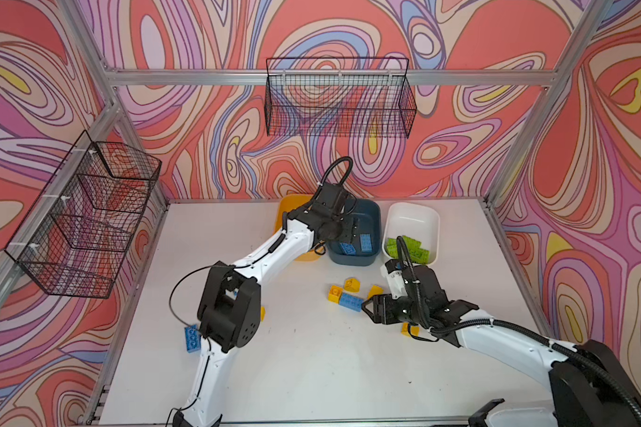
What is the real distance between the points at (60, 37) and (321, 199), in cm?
70.4
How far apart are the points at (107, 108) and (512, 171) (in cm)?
127.5
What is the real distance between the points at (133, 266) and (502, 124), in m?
1.240
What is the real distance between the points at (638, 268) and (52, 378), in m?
1.247
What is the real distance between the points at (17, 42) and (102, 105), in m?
0.272
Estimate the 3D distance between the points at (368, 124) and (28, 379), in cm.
103.9
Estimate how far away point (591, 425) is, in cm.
41.8
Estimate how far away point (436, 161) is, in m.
1.177
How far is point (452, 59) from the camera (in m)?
0.928
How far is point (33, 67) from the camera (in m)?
0.708
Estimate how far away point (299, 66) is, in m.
0.942
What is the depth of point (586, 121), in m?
0.853
